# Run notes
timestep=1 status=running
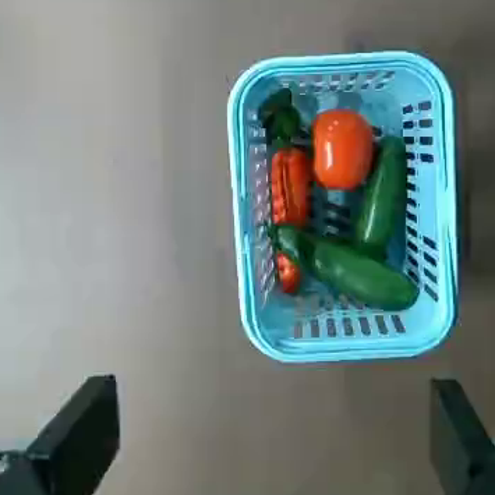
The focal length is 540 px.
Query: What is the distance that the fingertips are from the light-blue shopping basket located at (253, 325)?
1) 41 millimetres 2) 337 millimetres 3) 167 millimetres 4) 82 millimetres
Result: 2
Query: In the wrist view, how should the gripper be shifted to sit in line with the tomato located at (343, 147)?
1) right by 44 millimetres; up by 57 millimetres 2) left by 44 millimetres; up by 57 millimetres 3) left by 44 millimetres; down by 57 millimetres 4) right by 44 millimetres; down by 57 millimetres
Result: 1
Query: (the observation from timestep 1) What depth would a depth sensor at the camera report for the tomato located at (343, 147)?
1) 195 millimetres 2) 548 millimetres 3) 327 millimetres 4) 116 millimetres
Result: 2
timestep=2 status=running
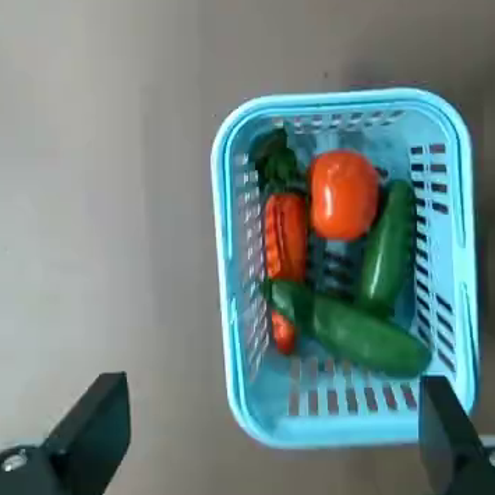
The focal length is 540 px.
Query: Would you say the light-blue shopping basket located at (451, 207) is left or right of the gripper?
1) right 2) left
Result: 1
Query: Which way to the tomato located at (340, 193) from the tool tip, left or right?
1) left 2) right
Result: 2
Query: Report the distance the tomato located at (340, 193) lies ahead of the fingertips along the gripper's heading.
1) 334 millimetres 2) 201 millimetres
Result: 1
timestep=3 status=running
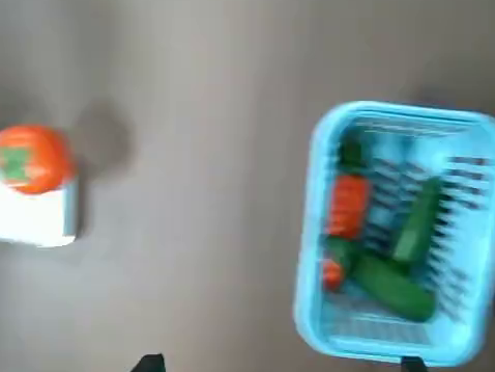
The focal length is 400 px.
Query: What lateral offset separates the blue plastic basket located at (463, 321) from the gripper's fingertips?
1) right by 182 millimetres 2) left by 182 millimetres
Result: 1
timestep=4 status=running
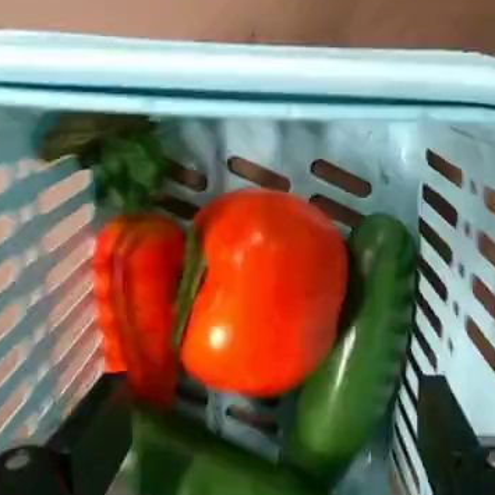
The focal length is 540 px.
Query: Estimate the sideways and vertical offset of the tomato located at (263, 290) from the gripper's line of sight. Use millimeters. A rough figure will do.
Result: left by 8 millimetres; up by 14 millimetres
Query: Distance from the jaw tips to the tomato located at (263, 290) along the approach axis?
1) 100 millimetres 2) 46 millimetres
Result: 2
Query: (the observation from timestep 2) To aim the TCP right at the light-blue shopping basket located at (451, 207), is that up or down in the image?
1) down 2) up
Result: 2
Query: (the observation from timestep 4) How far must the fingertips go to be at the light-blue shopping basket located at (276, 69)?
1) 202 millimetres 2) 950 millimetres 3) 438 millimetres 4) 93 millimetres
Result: 4
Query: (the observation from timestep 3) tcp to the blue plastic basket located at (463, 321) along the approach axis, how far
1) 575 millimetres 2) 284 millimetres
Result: 2
